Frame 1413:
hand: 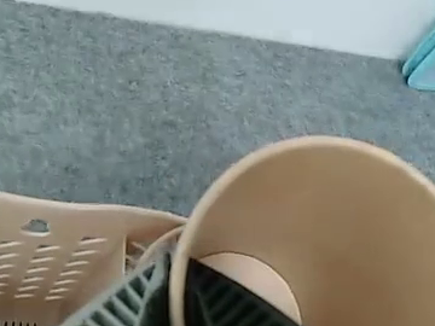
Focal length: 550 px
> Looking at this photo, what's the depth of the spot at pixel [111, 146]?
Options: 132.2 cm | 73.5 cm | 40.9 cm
40.9 cm
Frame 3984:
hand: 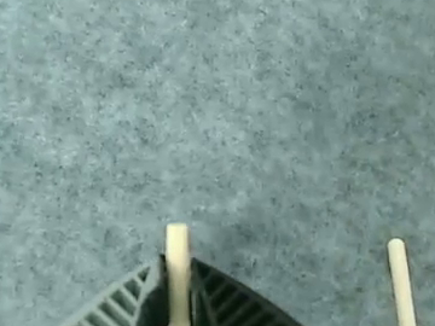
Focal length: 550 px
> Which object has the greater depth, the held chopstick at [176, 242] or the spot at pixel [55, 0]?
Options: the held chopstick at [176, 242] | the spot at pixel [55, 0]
the spot at pixel [55, 0]
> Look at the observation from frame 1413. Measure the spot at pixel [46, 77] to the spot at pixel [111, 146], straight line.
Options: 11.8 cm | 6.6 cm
6.6 cm
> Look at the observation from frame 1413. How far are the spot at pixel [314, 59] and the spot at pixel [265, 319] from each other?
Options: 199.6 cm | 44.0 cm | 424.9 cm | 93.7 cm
44.0 cm
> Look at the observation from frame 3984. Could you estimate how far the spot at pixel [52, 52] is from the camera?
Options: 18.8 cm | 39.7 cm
18.8 cm
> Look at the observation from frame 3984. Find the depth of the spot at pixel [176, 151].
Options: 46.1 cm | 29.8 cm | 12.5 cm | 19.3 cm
19.3 cm
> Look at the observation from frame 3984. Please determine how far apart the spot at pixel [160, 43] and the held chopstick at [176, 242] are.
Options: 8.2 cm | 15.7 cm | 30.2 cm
8.2 cm
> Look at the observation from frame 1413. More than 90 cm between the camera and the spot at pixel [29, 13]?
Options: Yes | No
No
